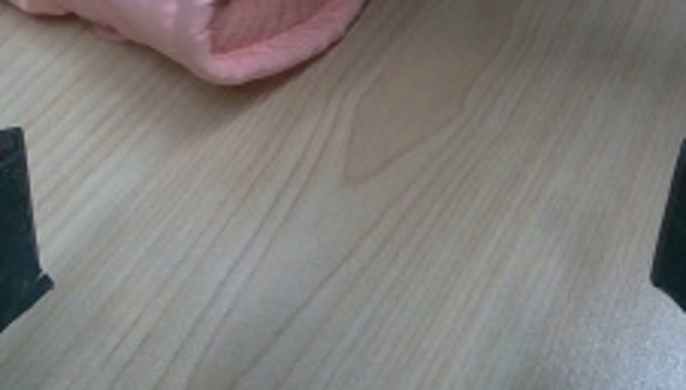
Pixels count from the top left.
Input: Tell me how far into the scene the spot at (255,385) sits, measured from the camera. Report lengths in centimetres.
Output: The camera is 12.2 centimetres from the spot at (255,385).
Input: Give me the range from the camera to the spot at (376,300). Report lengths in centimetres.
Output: Looks like 13.2 centimetres.
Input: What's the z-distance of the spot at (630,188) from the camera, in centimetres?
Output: 14.6 centimetres or so.
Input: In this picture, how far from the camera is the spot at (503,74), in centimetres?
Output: 16.7 centimetres, roughly.
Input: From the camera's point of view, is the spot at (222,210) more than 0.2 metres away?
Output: no
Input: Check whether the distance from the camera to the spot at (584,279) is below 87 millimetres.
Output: no
